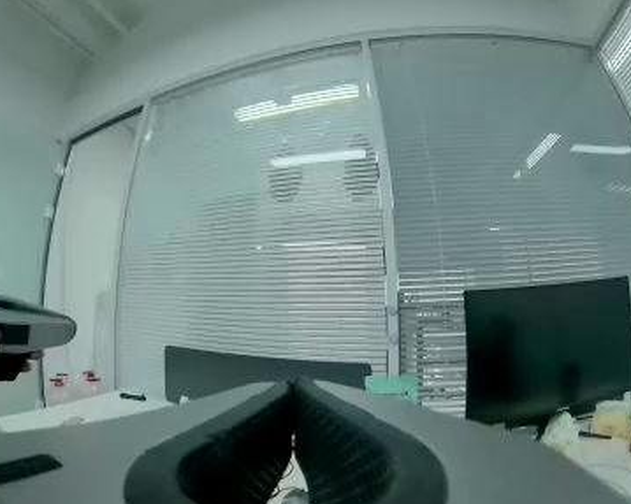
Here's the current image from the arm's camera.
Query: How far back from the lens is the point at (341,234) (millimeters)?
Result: Roughly 981 mm.
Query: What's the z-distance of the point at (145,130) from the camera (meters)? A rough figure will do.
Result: Estimated at 1.32 m.
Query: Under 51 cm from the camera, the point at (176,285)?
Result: no
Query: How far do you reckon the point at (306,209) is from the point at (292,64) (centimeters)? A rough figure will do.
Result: They're about 82 cm apart.
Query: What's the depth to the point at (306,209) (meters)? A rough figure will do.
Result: Roughly 1.03 m from the viewpoint.
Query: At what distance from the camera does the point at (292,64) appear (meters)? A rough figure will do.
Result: Roughly 1.19 m from the viewpoint.
